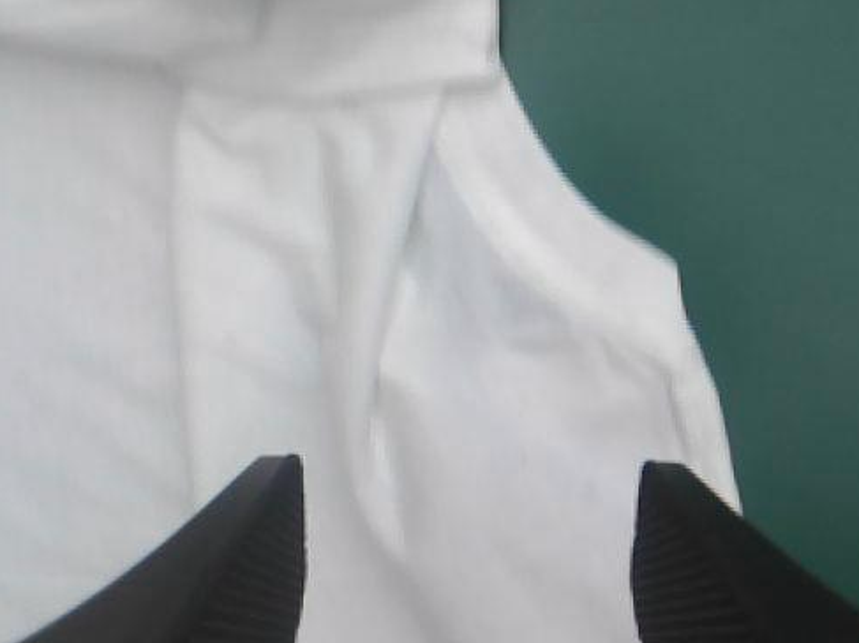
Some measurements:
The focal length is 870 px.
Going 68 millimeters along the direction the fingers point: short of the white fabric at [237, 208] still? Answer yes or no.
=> yes
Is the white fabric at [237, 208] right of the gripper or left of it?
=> Left for the white fabric at [237, 208].
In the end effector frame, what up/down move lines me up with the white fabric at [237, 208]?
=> Go 10 millimeters up.
